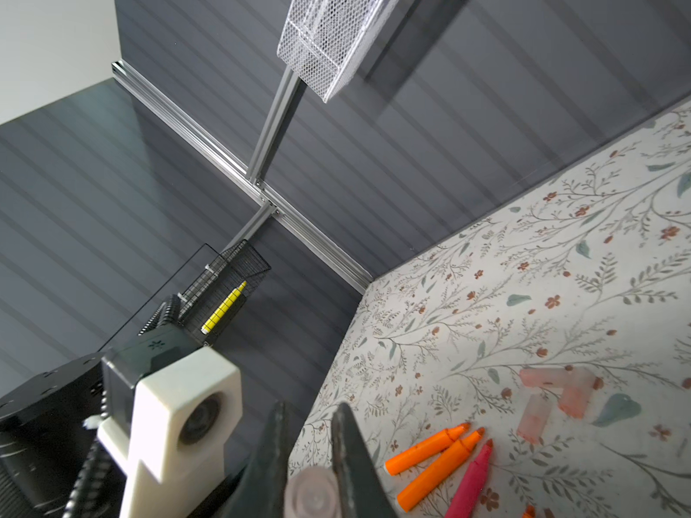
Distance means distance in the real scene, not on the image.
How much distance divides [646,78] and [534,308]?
0.324 metres

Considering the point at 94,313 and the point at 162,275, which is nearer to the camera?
the point at 94,313

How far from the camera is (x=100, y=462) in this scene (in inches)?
4.46

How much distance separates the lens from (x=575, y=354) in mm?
299

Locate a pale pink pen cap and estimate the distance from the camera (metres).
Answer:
[311, 496], 0.060 metres

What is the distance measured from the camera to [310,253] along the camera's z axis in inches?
34.81

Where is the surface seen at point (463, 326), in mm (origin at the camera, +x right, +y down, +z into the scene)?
(166, 90, 446)

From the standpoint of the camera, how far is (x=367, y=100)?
574 mm

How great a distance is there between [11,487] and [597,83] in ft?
2.258

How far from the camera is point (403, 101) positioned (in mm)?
551

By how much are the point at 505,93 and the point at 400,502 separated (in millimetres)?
546

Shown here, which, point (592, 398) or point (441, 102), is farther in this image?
point (441, 102)

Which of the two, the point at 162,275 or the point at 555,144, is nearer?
the point at 555,144

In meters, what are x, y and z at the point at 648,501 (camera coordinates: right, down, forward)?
(0.186, 0.141, 0.210)

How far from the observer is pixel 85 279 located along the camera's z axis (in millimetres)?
562

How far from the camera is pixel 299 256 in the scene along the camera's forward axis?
86.0 centimetres

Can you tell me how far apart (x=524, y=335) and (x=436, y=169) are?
1.188 ft

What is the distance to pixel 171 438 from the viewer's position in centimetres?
8.7
